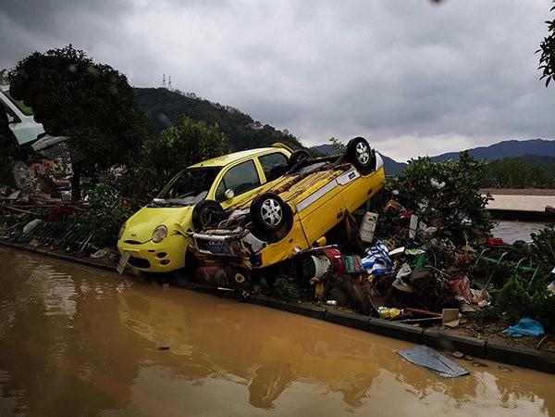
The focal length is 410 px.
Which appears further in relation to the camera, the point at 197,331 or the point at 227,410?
the point at 197,331

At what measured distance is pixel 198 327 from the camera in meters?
5.17

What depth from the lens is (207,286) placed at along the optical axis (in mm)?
6895

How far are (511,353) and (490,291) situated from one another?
62.6 inches

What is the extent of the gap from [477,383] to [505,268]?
2.61 m

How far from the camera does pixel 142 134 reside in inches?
828

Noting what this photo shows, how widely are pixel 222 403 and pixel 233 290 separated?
3258mm

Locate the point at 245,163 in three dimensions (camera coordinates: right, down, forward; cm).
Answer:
(-64, -91, 828)

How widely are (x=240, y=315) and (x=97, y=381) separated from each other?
7.65ft

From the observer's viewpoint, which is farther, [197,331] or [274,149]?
[274,149]

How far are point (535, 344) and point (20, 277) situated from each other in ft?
27.8

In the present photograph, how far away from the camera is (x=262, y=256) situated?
5918 mm

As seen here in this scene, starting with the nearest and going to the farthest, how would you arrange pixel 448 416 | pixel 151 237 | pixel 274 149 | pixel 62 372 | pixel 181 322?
pixel 448 416
pixel 62 372
pixel 181 322
pixel 151 237
pixel 274 149

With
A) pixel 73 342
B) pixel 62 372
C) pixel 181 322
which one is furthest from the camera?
pixel 181 322

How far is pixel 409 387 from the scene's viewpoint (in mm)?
3570

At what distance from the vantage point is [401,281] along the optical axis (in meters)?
5.34

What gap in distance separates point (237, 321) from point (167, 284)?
2.43 metres

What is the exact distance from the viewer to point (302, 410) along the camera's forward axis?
3.16 m

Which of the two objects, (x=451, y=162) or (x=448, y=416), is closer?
(x=448, y=416)

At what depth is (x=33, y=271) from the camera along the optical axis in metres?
8.49

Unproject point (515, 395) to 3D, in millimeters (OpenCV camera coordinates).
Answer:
(2007, 1570, 3453)

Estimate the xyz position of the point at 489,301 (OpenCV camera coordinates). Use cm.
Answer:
(272, 119, 525)

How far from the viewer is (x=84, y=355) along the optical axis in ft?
13.7
